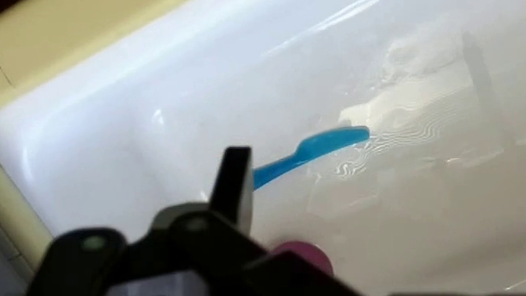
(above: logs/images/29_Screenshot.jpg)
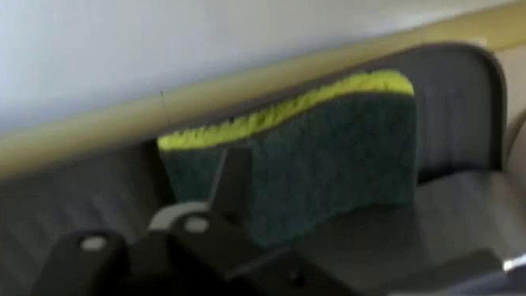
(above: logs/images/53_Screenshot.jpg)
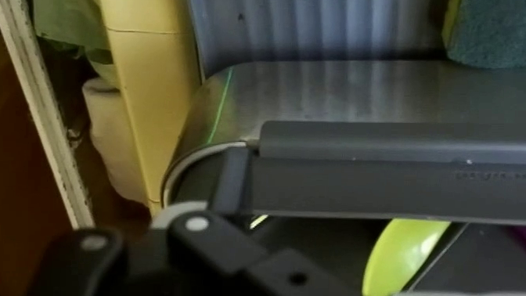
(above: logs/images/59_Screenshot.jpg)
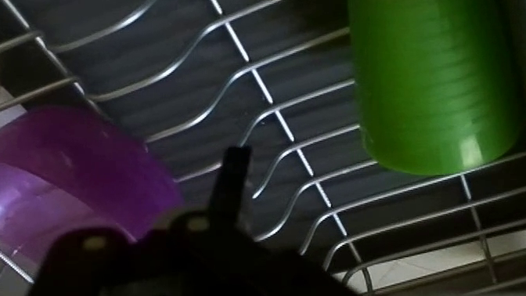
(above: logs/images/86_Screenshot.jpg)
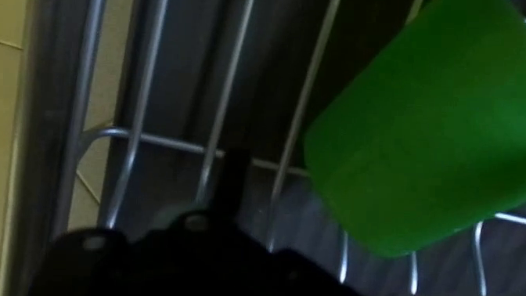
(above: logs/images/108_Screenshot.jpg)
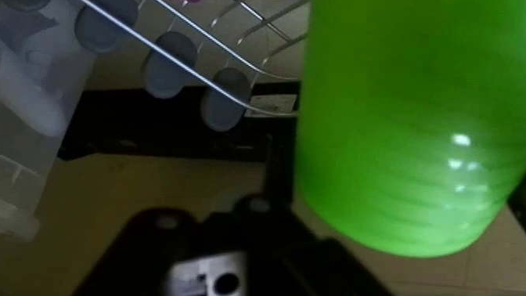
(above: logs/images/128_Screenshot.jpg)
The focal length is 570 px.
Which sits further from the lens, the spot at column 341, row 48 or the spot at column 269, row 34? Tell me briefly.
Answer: Probably the spot at column 269, row 34.
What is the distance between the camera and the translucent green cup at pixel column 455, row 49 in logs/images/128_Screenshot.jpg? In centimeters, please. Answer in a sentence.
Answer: The camera is 9.9 cm from the translucent green cup at pixel column 455, row 49 in logs/images/128_Screenshot.jpg.
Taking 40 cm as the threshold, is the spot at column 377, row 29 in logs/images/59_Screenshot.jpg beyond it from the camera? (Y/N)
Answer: N
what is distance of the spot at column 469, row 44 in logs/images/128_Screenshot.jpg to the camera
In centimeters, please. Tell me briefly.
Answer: I'd estimate 9.8 cm.
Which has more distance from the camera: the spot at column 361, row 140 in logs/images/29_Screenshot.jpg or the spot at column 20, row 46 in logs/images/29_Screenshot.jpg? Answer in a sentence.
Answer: The spot at column 361, row 140 in logs/images/29_Screenshot.jpg sits farther back.
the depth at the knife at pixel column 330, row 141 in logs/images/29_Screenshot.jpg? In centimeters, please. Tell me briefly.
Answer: Somewhere near 57.6 cm.
